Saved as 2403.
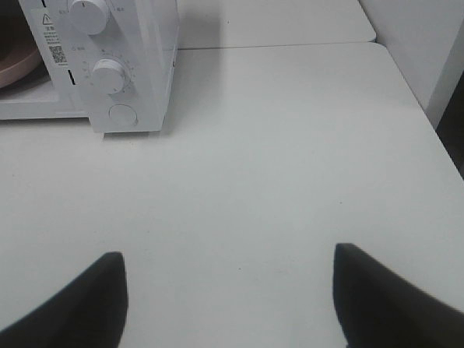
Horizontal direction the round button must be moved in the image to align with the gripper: right.
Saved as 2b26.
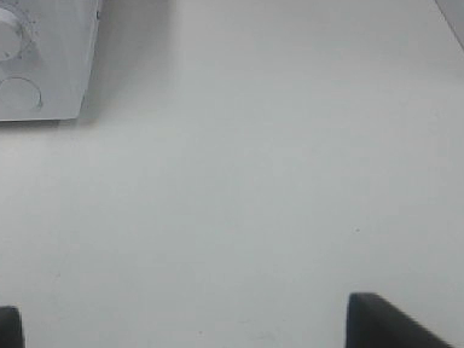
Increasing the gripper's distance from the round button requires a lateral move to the right.
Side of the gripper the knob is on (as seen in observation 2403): left
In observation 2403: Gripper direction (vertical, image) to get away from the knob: down.
